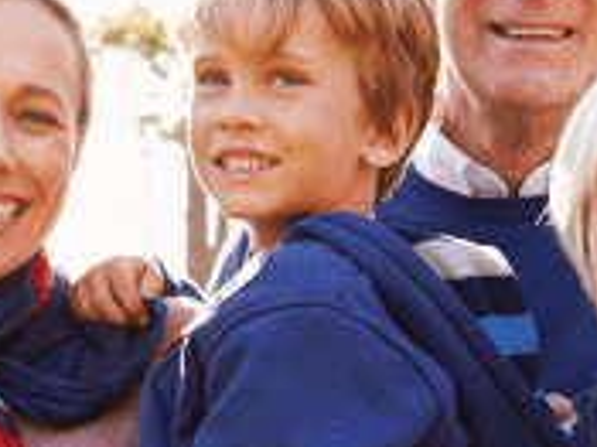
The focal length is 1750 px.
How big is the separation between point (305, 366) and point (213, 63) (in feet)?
2.58

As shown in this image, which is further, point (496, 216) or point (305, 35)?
point (496, 216)

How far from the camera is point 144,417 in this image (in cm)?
264

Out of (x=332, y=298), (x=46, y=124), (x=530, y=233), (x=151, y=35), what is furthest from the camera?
(x=151, y=35)

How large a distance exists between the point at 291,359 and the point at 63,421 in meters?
0.52

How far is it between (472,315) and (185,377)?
0.47m

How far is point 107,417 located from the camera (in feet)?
9.33

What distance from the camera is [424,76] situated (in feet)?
10.2

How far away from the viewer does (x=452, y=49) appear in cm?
412

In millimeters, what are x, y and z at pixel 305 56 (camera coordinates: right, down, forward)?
(10, -282, 2952)

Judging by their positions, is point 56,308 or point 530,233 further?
point 530,233

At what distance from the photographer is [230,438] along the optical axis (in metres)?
2.36

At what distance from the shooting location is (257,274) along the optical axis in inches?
102

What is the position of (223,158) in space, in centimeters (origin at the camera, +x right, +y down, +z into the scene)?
(-13, -11, 299)

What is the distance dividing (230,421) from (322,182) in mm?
685

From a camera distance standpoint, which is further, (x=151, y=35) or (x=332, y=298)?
(x=151, y=35)

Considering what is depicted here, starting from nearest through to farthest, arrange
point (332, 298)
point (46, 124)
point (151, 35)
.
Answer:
point (332, 298), point (46, 124), point (151, 35)

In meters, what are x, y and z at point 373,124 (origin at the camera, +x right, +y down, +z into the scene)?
(0.13, -0.17, 3.04)

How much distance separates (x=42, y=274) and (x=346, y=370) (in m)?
0.72

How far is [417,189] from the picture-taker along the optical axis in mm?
3902

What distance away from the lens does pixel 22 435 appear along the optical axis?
2749mm

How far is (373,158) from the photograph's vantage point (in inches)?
120

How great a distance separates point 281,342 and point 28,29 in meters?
0.83
